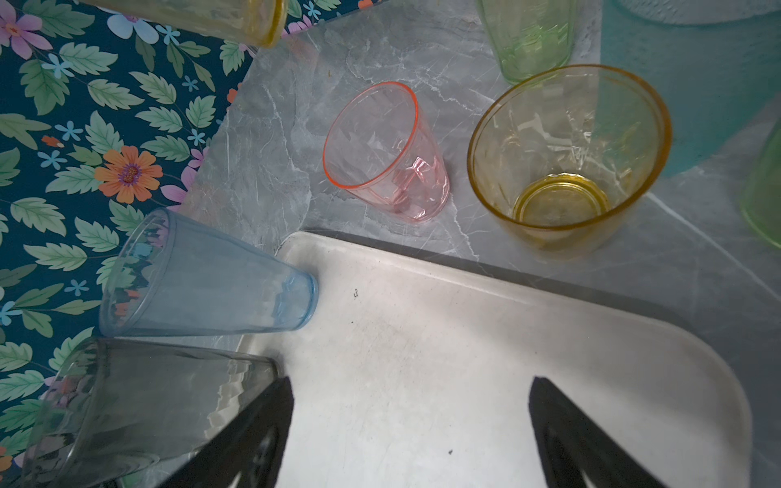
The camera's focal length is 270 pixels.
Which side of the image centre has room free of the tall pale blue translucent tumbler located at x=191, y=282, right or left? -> right
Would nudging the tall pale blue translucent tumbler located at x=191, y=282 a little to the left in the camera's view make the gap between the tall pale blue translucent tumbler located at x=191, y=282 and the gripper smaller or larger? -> larger
